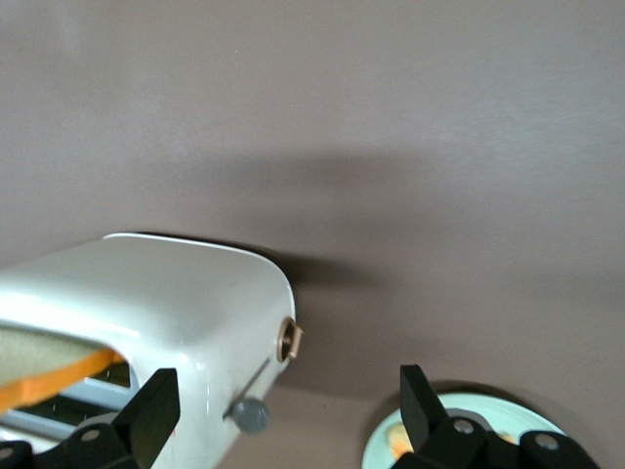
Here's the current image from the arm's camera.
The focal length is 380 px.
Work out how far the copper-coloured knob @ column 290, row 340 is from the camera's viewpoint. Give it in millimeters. Maybe 335 mm.
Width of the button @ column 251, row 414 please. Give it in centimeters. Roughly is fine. Just about 2 cm.
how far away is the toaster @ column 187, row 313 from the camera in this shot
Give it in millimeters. Approximately 241 mm.
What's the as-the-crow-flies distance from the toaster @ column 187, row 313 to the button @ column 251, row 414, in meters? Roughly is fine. 0.08 m
